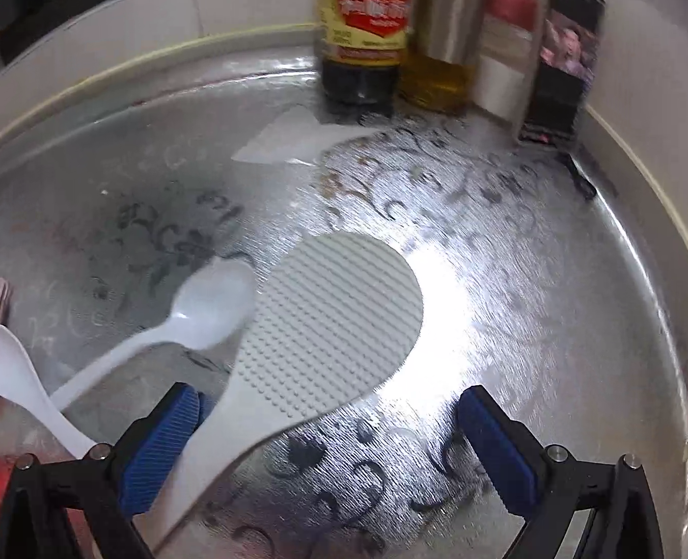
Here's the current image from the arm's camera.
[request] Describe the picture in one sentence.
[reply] A gripper with blue pads is over a shiny silver surface with a floral pattern, where a bumpy white paddle and white plastic spoons lie in front of some bottles.
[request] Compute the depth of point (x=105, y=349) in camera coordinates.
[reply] Roughly 114mm
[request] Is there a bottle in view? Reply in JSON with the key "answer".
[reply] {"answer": "yes"}
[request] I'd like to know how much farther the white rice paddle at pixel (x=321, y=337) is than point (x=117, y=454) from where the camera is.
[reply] Roughly 69mm
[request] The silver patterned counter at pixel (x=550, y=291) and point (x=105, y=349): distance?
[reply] Roughly 231mm
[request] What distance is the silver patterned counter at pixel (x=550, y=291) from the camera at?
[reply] Roughly 145mm
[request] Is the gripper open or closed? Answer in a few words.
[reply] It is open.
